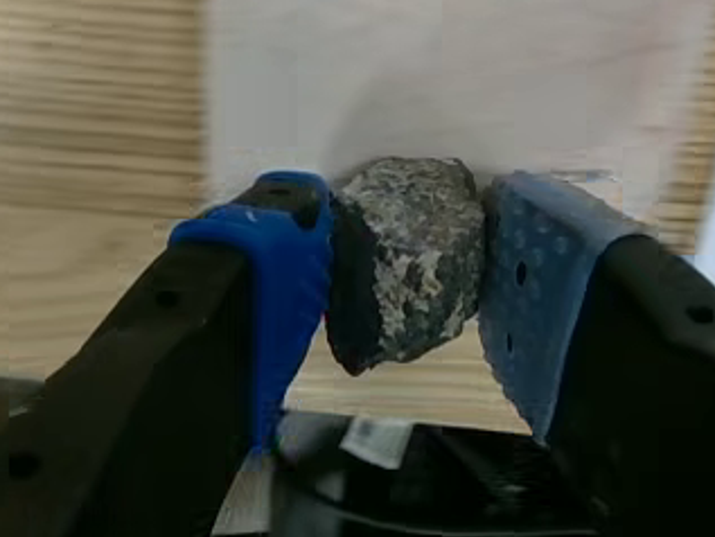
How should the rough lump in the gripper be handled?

Hold it firmly but gently from both sides, since its uneven surface could slip or shed bits.

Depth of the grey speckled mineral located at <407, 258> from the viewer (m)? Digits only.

0.143

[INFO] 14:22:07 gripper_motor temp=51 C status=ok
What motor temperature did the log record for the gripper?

The log recorded a gripper motor temperature of 51 C.

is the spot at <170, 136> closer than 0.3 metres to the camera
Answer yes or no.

Yes.

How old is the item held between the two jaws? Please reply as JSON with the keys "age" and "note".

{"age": null, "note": "The photo can't show how old it is."}

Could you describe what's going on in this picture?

A gripper with two blue-padded black jaws is holding a rough, dark grey rock with paler patches. Behind it are a pale sheet-like area and a light wood-grained surface, and a dark, blurry object with a whitish label-like patch sits at the bottom.

